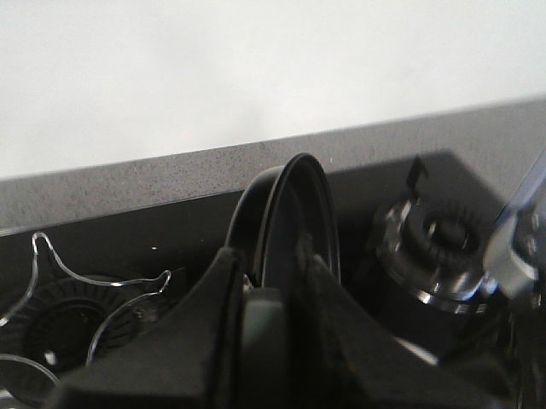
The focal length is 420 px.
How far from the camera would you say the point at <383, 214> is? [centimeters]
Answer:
56.9 centimeters
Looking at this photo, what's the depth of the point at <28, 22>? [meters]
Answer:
0.433 meters
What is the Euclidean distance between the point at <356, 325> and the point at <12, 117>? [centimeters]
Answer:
53.9 centimeters
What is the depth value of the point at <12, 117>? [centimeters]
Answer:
49.5 centimeters
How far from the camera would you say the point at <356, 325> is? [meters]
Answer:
0.075 meters
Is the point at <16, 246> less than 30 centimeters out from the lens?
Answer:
no
